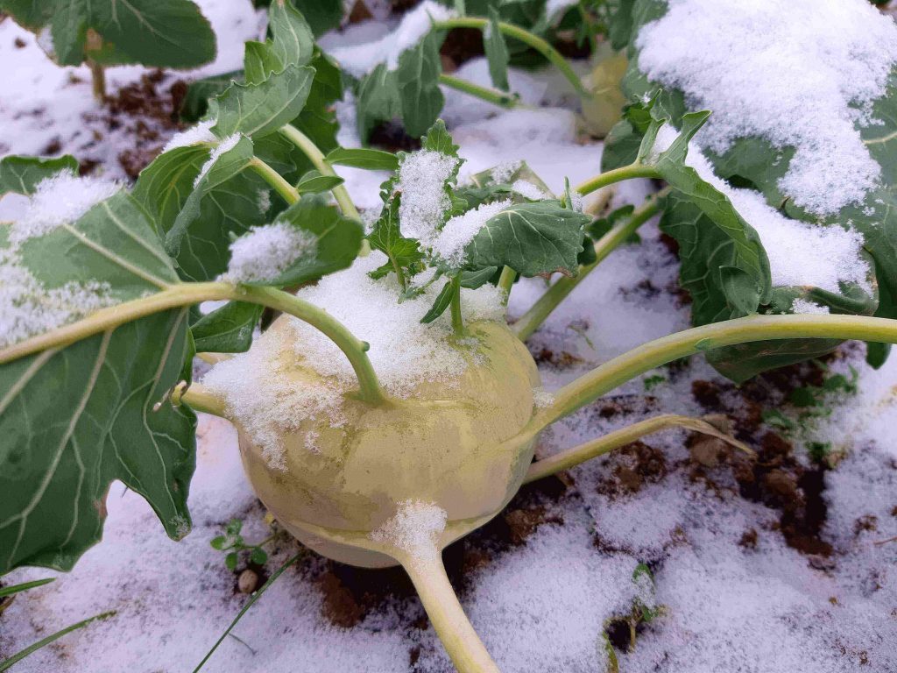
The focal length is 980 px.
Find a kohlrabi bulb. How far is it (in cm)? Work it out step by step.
Position in the image: (402, 449)
Opposite edges: (264, 503), (531, 401)
Size in pixels = √((531 - 264)² + (503 - 401)²) = 286 px
Real size ≈ 9.0 cm
Depth = focal length · real size / size in pixels = 980 · 9.0 / 286 = 30.8 cm
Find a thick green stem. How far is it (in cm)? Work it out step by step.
Position in the image: (622, 441)
Opposite edges: (530, 465), (733, 437)
Size in pixels = √((733 - 530)² + (465 - 437)²) = 205 px
Real size ≈ 7.4 cm
Depth = focal length · real size / size in pixels = 980 · 7.4 / 205 = 35.4 cm
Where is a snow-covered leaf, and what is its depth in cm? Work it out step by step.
Position in the image: (530, 239)
Opposite edges: (465, 249), (582, 233)
Size in pixels = √((582 - 465)² + (249 - 233)²) = 118 px
Real size ≈ 3.5 cm
Depth = focal length · real size / size in pixels = 980 · 3.5 / 118 = 29.1 cm
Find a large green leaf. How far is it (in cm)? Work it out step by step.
Position in the image: (209, 211)
Opposite edges: (179, 270), (247, 139)
Size in pixels = √((247 - 179)² + (270 - 139)²) = 148 px
Real size ≈ 5.5 cm
Depth = focal length · real size / size in pixels = 980 · 5.5 / 148 = 36.4 cm
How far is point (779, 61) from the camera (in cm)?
35.1
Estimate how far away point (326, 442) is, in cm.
30.5
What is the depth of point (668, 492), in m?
0.374
